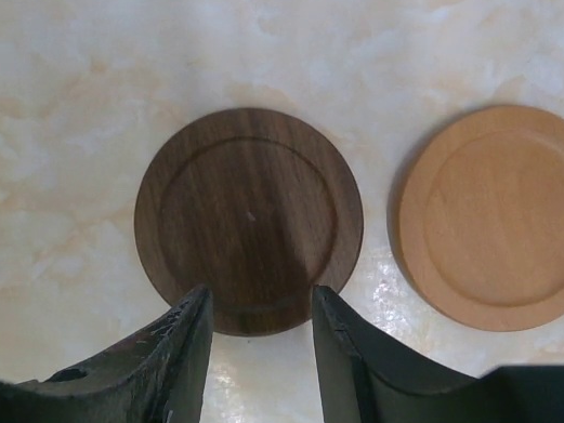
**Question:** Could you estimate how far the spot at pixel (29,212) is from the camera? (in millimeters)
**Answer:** 168

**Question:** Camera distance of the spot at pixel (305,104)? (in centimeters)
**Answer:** 17.2

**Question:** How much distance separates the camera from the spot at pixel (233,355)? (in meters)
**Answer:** 0.172

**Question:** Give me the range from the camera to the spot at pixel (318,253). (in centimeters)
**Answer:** 16.8

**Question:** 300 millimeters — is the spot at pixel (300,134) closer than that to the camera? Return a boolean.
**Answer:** true

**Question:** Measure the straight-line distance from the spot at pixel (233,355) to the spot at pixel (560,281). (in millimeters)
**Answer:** 136

